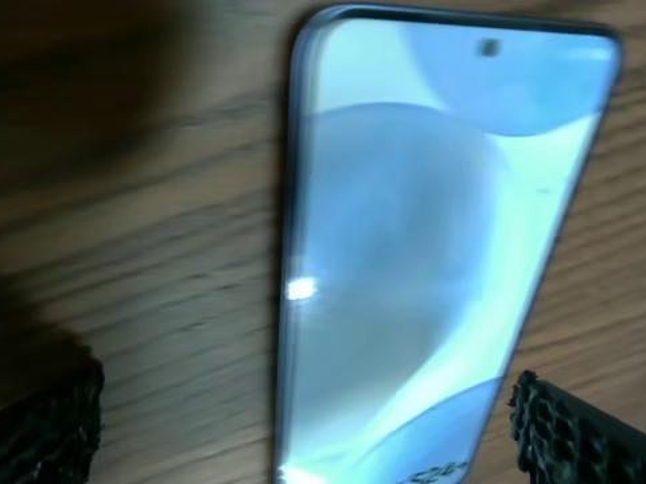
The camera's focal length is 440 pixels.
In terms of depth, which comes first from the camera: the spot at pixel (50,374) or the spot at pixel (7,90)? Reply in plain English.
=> Looks like the spot at pixel (7,90).
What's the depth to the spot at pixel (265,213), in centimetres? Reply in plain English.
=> Around 9 cm.
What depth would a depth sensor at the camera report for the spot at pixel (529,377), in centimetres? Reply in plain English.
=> Roughly 16 cm from the viewpoint.
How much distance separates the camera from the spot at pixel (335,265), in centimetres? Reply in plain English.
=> Close to 10 cm.
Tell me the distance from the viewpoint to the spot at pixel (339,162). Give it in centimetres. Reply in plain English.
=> I'd estimate 8 cm.
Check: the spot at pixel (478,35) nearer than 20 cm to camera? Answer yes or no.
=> Yes
